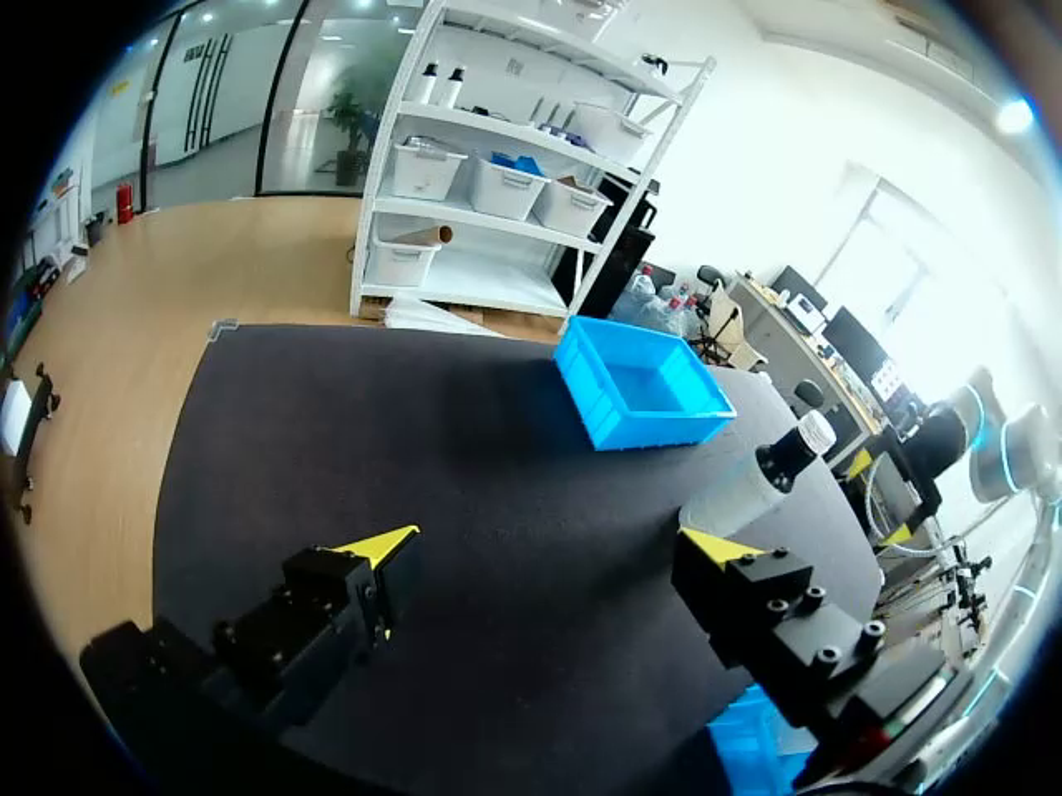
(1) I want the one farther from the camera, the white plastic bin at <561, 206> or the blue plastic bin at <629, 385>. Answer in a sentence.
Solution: Comparing the white plastic bin at <561, 206> with the blue plastic bin at <629, 385>, the object at greater depth is the white plastic bin.
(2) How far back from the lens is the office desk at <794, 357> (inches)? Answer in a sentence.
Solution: The z-distance from the camera to the office desk at <794, 357> is 81.7 in.
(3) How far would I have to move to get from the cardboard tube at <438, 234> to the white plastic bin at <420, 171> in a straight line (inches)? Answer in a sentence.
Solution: As the crow flies, the cardboard tube at <438, 234> to the white plastic bin at <420, 171> is 11.1 in.
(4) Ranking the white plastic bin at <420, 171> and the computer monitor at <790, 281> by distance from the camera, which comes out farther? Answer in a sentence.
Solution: From the camera's viewpoint, the farther of the white plastic bin at <420, 171> and the computer monitor at <790, 281> is the computer monitor.
